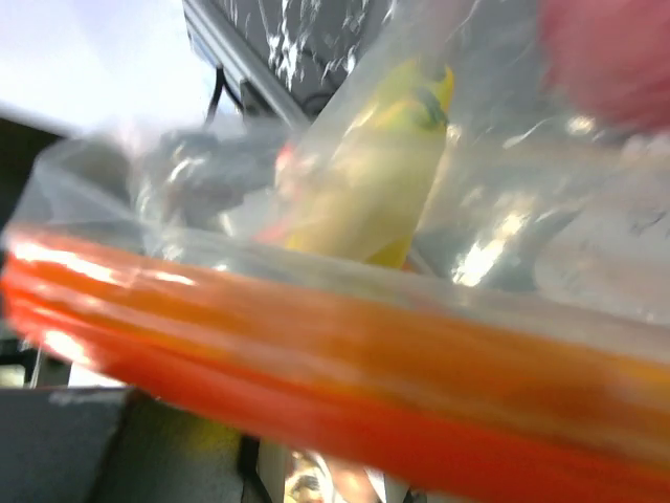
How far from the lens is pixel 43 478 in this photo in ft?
0.096

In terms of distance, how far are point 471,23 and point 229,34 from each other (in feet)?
1.236

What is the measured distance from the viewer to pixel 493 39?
195 millimetres

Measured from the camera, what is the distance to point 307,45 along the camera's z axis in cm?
34.7

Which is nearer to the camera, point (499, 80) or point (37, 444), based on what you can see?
point (37, 444)

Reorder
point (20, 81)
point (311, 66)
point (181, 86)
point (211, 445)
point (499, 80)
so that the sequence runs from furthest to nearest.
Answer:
point (181, 86)
point (20, 81)
point (311, 66)
point (499, 80)
point (211, 445)

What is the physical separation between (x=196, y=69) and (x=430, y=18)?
55.8 cm

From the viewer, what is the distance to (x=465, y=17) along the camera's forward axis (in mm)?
204

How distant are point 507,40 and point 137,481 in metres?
0.217

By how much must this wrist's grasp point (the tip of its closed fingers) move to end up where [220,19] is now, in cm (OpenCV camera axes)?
(-14.2, -30.5, 34.2)

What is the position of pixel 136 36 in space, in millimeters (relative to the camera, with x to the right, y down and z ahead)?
(-293, -318, 586)

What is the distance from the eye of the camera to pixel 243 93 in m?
0.508

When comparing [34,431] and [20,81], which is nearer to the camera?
[34,431]

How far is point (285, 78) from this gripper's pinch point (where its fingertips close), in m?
0.330

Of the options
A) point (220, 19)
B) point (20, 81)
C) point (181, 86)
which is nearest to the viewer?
point (220, 19)

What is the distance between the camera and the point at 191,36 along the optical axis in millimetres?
623

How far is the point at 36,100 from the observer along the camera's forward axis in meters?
0.573

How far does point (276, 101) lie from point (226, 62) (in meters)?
0.140

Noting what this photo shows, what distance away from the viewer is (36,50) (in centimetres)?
53.2

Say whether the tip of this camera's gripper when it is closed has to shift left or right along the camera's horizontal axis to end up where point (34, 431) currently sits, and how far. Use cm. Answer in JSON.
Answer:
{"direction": "left", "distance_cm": 2.2}

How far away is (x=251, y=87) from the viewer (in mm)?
487

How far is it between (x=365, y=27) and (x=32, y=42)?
498 millimetres

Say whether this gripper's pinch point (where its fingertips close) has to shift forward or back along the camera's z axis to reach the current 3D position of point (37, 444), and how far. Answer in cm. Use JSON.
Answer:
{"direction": "back", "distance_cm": 11.9}

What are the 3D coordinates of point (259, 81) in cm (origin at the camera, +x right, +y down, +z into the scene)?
(-9.1, -20.0, 46.6)

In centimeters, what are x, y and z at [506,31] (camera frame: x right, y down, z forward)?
(7.7, -10.4, 18.8)

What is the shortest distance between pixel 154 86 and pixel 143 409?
2.426ft

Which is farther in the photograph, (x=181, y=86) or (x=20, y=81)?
(x=181, y=86)
